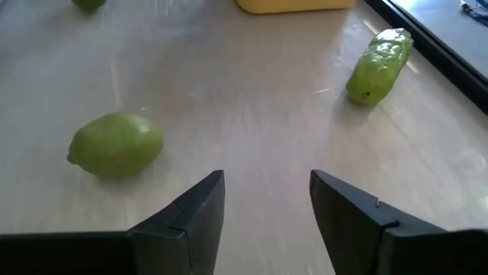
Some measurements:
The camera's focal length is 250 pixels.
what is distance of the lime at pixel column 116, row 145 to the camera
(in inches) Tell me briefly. Estimated at 6.4 inches.
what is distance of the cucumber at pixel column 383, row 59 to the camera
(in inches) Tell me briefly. Estimated at 9.3 inches.
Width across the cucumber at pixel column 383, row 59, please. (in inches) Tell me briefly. Around 1.5 inches, I'd say.
